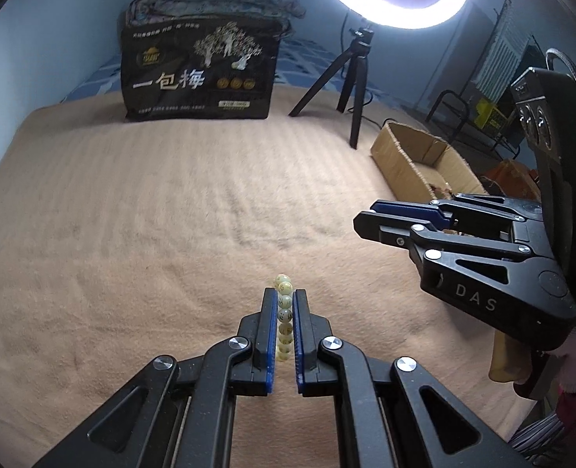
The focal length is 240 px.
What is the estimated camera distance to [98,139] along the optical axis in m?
0.25

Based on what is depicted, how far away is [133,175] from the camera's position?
23.2cm

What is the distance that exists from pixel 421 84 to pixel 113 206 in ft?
7.66

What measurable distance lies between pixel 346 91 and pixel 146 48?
35.9cm

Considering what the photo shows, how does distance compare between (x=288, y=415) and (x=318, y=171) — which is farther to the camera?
(x=318, y=171)

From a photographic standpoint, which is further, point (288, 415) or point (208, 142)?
point (208, 142)

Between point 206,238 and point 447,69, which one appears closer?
point 206,238

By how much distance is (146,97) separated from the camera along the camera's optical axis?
0.904 feet

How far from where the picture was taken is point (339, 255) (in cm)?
23.4

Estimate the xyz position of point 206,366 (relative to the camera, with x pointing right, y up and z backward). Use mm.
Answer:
(-25, -42, -64)

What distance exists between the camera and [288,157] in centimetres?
30.7

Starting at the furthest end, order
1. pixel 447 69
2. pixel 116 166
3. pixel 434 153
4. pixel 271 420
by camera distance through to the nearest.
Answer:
pixel 447 69 > pixel 434 153 > pixel 116 166 > pixel 271 420

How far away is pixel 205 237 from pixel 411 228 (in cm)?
16.9

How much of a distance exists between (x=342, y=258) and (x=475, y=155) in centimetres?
228.9

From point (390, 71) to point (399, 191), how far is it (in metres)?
1.86

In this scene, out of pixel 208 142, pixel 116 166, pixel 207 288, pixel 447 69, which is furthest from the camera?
pixel 447 69

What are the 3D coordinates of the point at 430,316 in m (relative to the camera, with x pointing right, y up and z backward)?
(0.154, -0.088, -0.215)

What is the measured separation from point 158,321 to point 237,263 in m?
0.08

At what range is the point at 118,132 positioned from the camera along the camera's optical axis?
10.61 inches

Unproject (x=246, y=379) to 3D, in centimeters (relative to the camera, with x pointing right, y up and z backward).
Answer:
(-1.3, -4.6, -6.6)

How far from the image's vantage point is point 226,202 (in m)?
0.24

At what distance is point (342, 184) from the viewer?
0.985 feet

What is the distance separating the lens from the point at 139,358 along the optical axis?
13.7 cm
